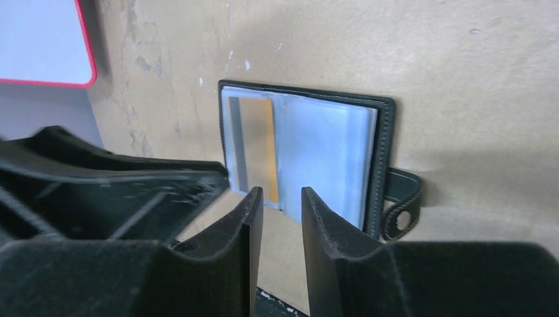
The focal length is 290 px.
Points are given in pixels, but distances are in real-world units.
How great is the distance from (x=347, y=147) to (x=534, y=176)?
8.8 centimetres

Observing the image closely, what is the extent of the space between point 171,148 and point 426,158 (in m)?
0.304

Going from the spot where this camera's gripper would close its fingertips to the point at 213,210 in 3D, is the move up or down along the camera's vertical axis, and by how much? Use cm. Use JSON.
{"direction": "down", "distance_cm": 4.0}

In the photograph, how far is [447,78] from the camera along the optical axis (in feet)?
0.444

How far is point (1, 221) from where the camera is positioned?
0.457 ft

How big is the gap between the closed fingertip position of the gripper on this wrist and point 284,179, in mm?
78

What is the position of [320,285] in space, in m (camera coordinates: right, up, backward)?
(0.010, -0.033, -0.077)

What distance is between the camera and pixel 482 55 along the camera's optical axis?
4.87 inches

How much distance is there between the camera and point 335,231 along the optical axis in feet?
0.288

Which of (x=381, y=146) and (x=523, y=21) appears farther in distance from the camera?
(x=381, y=146)

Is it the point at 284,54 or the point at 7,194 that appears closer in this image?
the point at 7,194

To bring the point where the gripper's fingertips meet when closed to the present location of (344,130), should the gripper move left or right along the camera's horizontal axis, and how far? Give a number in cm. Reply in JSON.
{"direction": "right", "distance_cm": 3.7}

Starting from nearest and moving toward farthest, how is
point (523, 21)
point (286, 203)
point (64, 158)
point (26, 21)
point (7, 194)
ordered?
point (523, 21) < point (7, 194) < point (64, 158) < point (286, 203) < point (26, 21)

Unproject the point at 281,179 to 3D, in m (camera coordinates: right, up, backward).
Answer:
(-0.003, -0.013, -0.231)

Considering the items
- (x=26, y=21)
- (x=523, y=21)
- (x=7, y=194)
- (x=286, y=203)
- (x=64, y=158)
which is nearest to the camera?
(x=523, y=21)

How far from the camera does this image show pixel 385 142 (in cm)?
16.1

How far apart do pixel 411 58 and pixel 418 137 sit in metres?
0.041

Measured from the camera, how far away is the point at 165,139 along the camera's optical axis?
14.42 inches

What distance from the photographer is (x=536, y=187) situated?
12.4 centimetres

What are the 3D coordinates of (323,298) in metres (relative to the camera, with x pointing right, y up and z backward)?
(0.010, -0.033, -0.070)

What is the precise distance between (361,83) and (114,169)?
0.165 meters

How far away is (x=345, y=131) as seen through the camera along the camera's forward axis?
0.560 feet

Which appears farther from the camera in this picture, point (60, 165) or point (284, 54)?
point (284, 54)

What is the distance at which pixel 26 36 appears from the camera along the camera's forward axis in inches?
15.16

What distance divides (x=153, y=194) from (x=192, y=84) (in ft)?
0.519

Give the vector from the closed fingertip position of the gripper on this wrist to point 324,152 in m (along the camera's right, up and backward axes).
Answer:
(0.028, 0.022, -0.038)

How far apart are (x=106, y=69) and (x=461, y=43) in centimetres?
48.0
